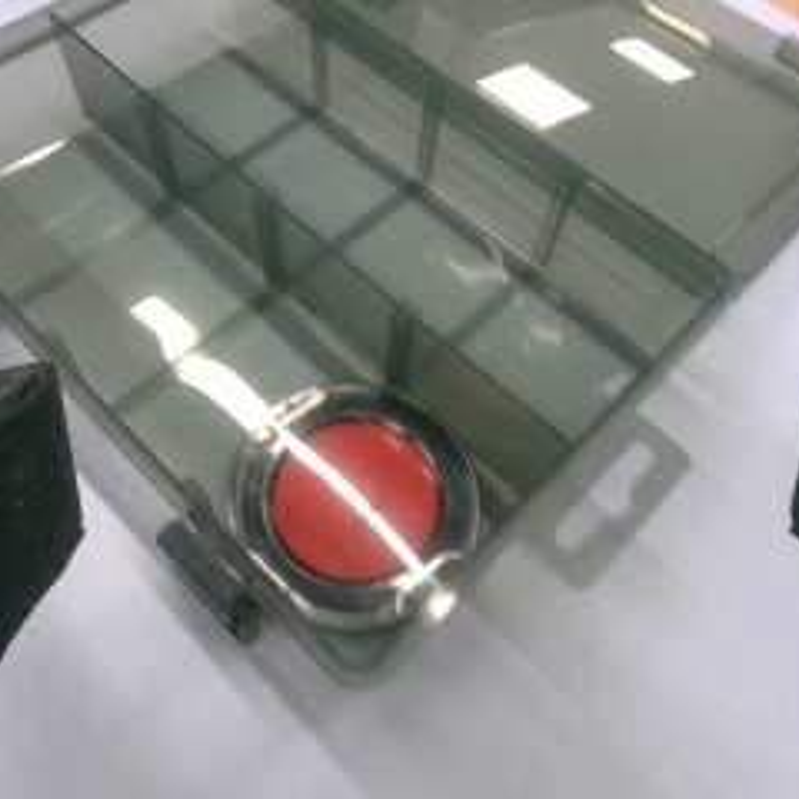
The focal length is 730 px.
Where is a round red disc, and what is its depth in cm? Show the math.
Position in the image: (331, 540)
Opposite edges: (297, 560), (412, 444)
Span in the image = √((412 - 297)² + (560 - 444)²) = 163 px
Physical span ≈ 4.1 cm
Depth = focal length × physical span / span in the image = 730 × 4.1 / 163 = 18.4 cm
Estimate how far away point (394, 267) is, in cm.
22.2
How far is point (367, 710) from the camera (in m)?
0.163
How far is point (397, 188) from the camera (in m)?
0.237
